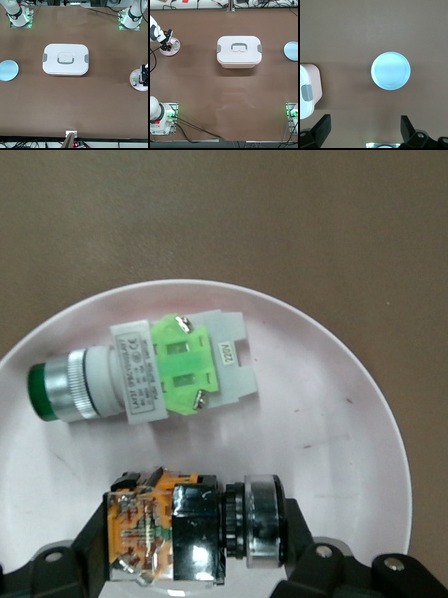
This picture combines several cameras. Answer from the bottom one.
Operator: Not the length, the width: how wide is the orange switch at <187, 522>? Answer in centimeters. Tell me briefly.
Robot: It's about 3.9 centimeters across.
Operator: How long is the orange switch at <187, 522> in reality? Answer in centimeters. Tell me briefly.
Robot: Approximately 6.6 centimeters.
Operator: Let me know the depth of the pink dish at <361, 431>. Answer in centimeters. Tell me briefly.
Robot: The pink dish at <361, 431> sits about 15.8 centimeters away.
